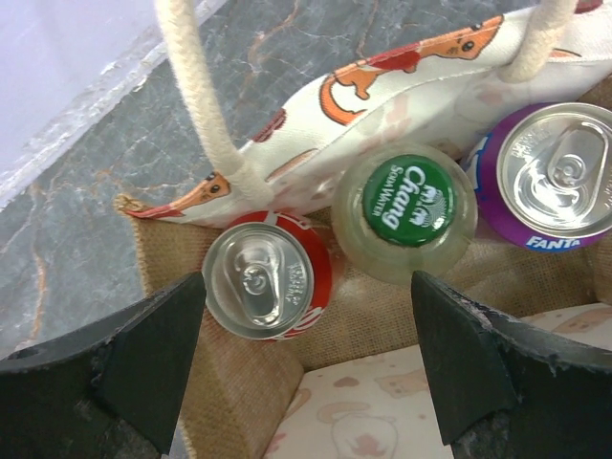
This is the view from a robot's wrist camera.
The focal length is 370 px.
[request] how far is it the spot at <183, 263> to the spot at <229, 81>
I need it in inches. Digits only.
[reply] 7.5
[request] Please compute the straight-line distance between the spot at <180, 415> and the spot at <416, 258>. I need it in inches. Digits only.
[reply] 4.1
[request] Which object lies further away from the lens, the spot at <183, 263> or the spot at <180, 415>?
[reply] spot at <183, 263>
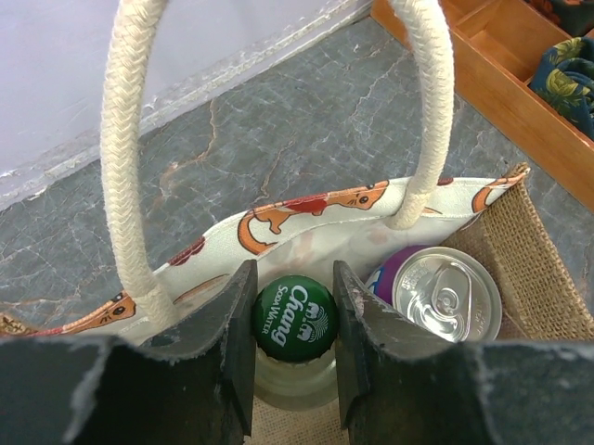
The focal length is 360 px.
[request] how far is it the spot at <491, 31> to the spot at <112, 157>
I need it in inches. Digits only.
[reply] 16.9
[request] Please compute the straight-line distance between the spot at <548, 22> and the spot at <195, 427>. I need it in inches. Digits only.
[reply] 17.2
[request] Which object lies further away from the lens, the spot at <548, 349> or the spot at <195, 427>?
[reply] spot at <195, 427>
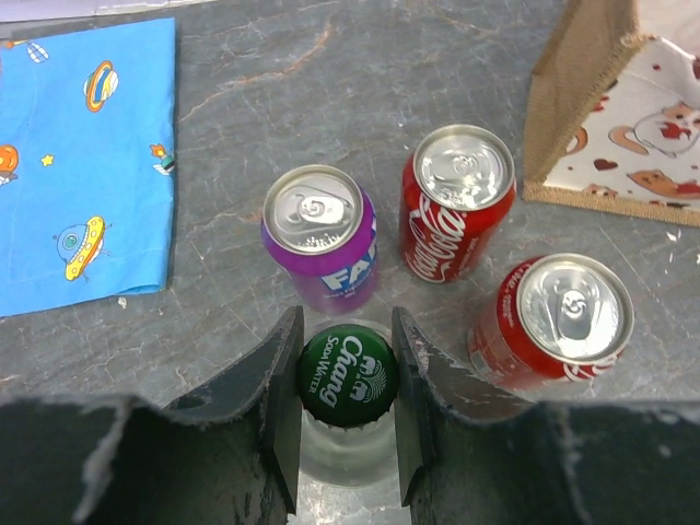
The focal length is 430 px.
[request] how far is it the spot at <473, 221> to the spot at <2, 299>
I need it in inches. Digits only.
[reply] 14.5
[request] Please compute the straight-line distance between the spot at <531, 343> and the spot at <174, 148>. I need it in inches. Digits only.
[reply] 13.4
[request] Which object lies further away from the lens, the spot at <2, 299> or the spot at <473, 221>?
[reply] spot at <2, 299>
